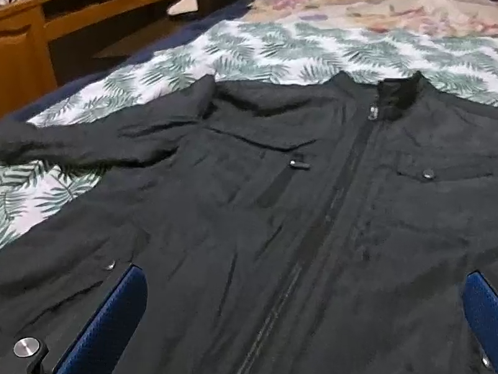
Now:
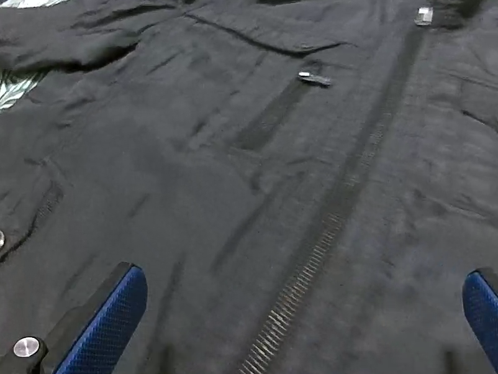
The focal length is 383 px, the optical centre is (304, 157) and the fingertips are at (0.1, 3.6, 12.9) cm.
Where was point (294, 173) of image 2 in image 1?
[293, 216]
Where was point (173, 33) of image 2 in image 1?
[200, 140]
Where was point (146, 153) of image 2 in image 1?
[202, 211]
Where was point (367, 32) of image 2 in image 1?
[333, 130]
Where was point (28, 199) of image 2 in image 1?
[124, 241]
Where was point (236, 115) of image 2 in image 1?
[253, 189]
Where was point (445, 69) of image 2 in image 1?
[386, 148]
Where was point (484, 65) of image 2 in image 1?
[415, 140]
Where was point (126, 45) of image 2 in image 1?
[170, 149]
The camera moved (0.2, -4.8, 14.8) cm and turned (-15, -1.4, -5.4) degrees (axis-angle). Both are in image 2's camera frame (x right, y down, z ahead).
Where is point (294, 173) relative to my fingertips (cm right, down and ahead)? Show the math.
Same point in image 1: (293, 216)
Lens distortion: small
Without the rotation = (293, 216) rotated by (15, 1.4, 5.4) degrees = (302, 114)
Disparity in y = 114 − 173 = -59 px
Pixels from centre = 114 − 157 = -43 px
Depth = (focal length × move down − pixels from centre × move ahead) / disparity = (383 × (-4.8) − (-43) × 14.8) / (-59) = (-1838.4 − (-636.4)) / (-59) = -1202 / (-59) = 20.4 cm
Right of the camera = (x − centre x) × depth / focal length = (294 − 304) × 20.4 / 383 = -0.5 cm
Down from the camera = (y − centre y) × depth / focal length = (173 − 157) × 20.4 / 383 = 0.9 cm
From the fingertips = (right, down, depth) − fingertips = (-0.5, 0.9, 20.4) − (0.1, 3.6, 12.9) = (-0.6, -2.7, 7.5) cm
Is that point where the fingertips would close? no
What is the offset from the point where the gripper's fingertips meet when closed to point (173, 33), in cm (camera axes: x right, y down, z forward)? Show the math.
Same point in image 1: (200, 140)
Lens distortion: too large to triangulate
Estimated depth ≈ 30.6 cm
Right of the camera ≈ -11.3 cm
Down from the camera ≈ -10.8 cm
From the fingertips = (right, down, depth) − fingertips = (-11.3, -10.8, 30.6) − (0.1, 3.6, 12.9) = (-11.4, -14.4, 17.7) cm
Is that point where the fingertips would close? no
